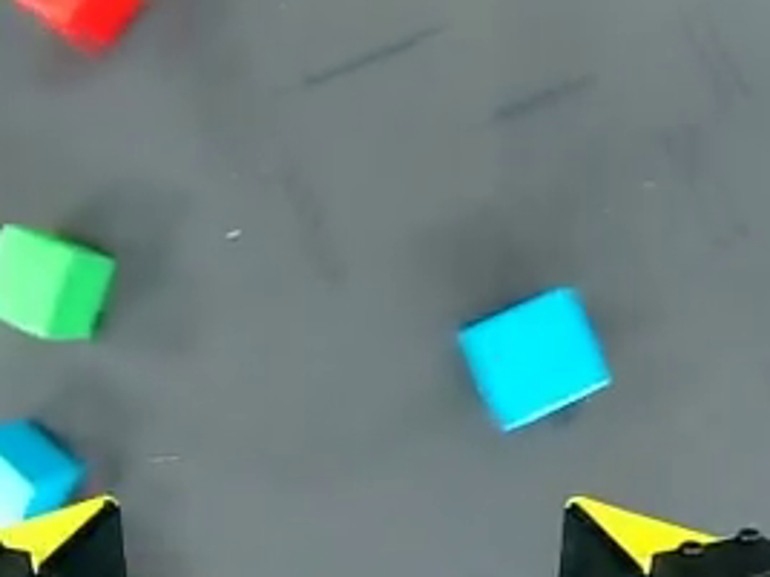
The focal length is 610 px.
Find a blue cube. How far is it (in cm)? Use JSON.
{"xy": [532, 357], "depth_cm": 15.6}
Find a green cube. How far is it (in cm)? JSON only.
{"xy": [47, 285], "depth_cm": 16.7}
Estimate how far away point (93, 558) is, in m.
0.09
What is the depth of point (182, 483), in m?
0.19
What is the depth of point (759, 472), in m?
0.18
